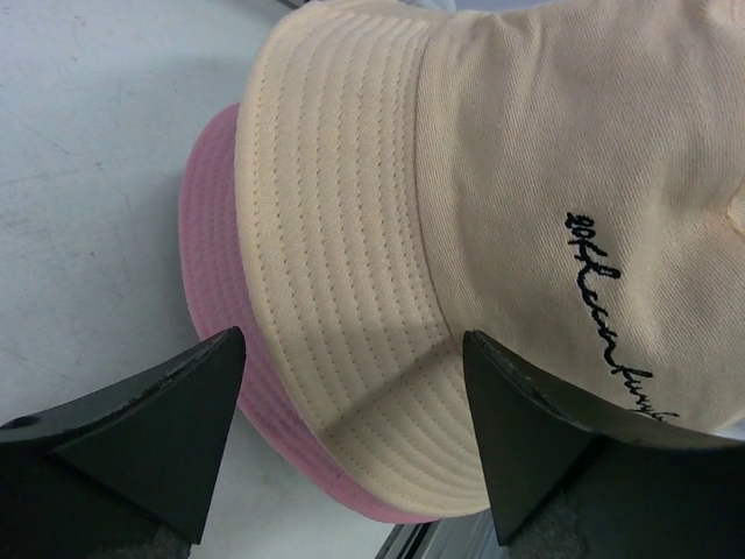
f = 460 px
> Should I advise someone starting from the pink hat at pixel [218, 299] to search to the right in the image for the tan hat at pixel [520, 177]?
Yes
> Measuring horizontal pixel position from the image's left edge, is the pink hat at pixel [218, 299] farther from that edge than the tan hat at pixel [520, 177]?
No
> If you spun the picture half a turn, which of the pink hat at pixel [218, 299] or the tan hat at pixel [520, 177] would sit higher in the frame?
The pink hat
